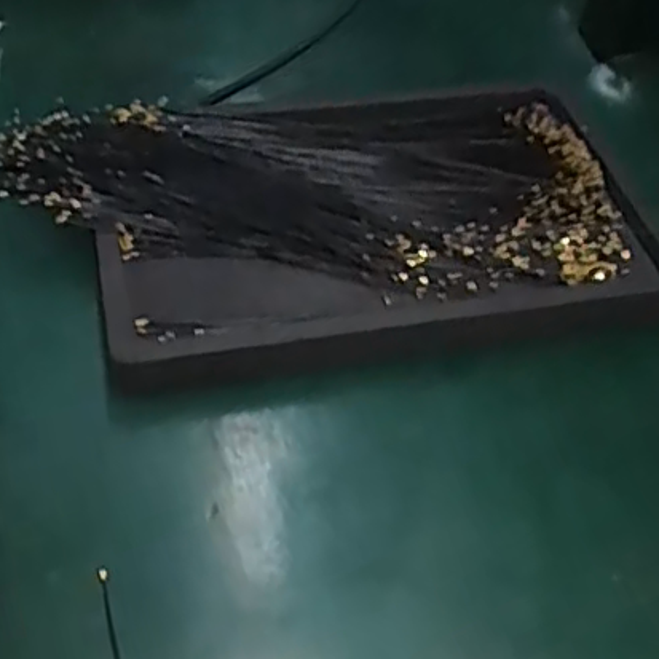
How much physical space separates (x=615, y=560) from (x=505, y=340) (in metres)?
0.10

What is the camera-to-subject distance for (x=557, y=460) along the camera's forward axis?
0.35 m

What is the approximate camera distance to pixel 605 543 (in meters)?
0.33

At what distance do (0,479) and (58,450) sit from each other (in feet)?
0.07

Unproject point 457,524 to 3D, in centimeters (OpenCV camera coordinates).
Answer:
(4.6, 7.0, 33.2)

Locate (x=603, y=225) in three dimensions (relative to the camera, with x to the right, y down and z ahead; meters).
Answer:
(0.125, -0.047, 0.419)

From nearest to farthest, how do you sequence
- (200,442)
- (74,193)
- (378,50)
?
1. (200,442)
2. (74,193)
3. (378,50)

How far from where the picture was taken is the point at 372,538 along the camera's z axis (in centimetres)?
32.5

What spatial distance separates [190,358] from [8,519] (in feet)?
0.28

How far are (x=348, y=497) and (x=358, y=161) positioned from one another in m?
0.17

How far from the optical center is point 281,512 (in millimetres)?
327

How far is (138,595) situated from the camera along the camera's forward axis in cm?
30.4

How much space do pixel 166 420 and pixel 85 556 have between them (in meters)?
0.06

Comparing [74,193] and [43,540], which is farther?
[74,193]

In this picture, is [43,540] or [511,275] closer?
[43,540]

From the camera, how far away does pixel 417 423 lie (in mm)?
358

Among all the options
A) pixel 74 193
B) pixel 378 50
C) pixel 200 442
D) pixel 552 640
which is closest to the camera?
pixel 552 640

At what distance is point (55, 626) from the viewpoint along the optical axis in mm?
294

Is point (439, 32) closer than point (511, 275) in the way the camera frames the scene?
No

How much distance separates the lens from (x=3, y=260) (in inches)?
15.24

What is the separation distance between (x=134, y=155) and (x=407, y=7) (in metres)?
0.19

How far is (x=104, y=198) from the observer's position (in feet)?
1.29

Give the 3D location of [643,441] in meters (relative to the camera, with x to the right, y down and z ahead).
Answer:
(0.122, 0.043, 0.359)
